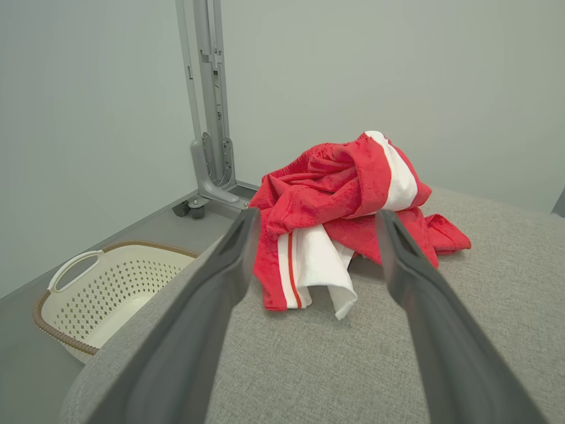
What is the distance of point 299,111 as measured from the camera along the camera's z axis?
32.79 inches

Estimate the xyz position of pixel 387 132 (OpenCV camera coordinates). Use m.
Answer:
(0.279, -0.213, 0.735)

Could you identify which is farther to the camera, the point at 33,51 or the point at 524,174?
the point at 524,174

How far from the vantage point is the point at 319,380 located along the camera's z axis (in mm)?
208

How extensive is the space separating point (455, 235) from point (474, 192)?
51.2 cm

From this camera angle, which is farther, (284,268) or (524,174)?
(524,174)

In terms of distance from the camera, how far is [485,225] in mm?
348

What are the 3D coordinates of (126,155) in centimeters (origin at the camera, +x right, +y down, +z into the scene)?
(-38.5, -14.3, 74.4)

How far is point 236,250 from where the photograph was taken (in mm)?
86

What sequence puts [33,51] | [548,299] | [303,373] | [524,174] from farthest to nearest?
1. [524,174]
2. [33,51]
3. [548,299]
4. [303,373]

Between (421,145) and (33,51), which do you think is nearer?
(33,51)

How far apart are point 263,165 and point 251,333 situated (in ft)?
2.597

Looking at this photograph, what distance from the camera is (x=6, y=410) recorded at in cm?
50.2

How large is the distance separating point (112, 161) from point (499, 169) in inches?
36.71

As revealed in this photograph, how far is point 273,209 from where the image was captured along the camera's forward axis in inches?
11.05

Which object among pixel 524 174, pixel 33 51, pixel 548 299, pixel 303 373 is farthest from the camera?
pixel 524 174

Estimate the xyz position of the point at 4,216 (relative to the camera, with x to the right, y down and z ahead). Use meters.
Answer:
(-0.523, 0.008, 0.568)

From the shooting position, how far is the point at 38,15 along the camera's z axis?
1.665ft

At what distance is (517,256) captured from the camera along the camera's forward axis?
295mm

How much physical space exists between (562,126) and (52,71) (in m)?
1.037

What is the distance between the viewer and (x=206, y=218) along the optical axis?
0.990 metres

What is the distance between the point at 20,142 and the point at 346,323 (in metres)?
0.661

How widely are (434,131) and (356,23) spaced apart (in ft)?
1.051
